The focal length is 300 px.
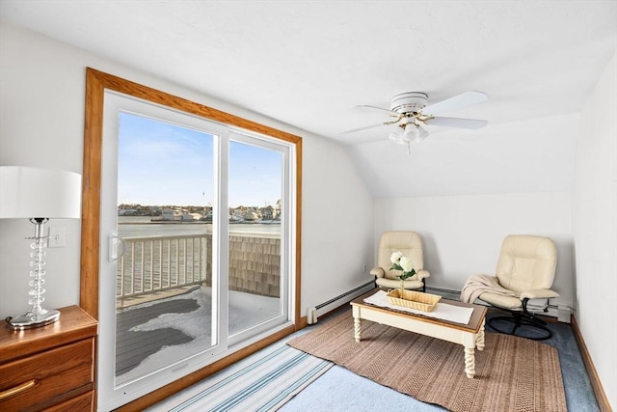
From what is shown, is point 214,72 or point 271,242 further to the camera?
point 271,242

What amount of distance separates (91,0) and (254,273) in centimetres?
243

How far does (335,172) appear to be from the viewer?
420 centimetres

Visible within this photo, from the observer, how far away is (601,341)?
7.00 ft

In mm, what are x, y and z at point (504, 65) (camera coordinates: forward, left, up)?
(2008, -1319, 946)

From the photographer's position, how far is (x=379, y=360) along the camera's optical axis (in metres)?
2.74

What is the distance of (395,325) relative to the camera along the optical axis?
281cm

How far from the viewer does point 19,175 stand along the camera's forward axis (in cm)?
131

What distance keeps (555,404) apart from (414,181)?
3046 mm

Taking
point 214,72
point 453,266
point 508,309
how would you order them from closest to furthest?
point 214,72 → point 508,309 → point 453,266

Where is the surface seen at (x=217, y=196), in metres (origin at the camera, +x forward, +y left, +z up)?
(2.67, 0.81, 0.09)

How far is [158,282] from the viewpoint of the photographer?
7.70 ft

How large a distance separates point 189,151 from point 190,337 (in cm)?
156

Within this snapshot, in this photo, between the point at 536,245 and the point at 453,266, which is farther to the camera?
the point at 453,266

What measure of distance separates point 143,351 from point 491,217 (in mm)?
4405

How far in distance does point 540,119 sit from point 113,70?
12.7 ft

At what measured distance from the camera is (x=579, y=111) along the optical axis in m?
2.89

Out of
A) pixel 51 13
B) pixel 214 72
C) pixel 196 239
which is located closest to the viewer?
pixel 51 13

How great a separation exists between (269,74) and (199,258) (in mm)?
1602

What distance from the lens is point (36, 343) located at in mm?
1315

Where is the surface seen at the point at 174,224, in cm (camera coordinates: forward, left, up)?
(241, 109, -15)

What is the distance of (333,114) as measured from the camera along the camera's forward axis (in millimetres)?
3023
